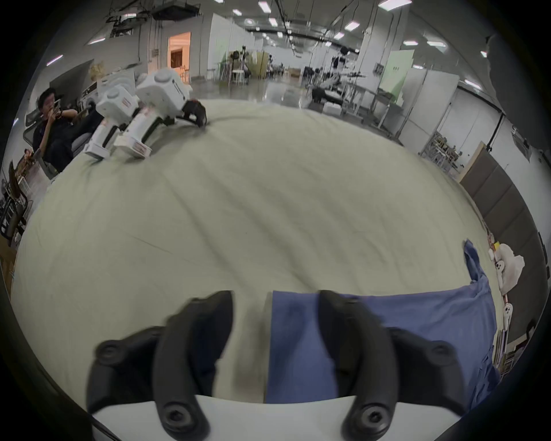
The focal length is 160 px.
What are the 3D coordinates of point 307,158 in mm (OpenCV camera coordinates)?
(60, -119, 294)

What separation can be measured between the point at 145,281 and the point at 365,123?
3.869 metres

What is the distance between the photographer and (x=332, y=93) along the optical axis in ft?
8.410

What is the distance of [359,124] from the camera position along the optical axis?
246.4cm

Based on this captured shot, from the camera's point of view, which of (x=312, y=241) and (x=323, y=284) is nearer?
(x=323, y=284)

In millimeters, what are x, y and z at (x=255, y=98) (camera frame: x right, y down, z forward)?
(-392, -2366, 2558)

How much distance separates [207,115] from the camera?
387mm

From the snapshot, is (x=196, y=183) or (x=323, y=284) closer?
(x=323, y=284)

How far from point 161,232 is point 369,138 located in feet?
2.137

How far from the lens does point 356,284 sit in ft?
0.506

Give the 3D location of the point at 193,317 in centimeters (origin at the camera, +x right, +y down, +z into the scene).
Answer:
(-4.1, 4.8, 6.5)

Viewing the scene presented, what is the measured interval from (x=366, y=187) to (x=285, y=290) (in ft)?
0.801

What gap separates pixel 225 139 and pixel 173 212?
20.3cm

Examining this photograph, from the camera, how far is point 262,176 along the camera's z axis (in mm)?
239

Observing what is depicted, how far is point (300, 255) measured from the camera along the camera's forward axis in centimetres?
16.8

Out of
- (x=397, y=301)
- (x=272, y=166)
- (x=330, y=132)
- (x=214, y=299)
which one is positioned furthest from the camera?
(x=330, y=132)

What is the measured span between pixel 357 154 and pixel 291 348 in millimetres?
421

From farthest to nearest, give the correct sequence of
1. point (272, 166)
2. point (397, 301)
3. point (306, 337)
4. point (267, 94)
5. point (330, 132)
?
point (267, 94) → point (330, 132) → point (272, 166) → point (397, 301) → point (306, 337)

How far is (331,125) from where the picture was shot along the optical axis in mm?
465

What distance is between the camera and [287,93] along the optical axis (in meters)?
3.168

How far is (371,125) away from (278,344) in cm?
394.8

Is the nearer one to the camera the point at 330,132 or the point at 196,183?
the point at 196,183

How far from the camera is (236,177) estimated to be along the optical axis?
0.752 ft
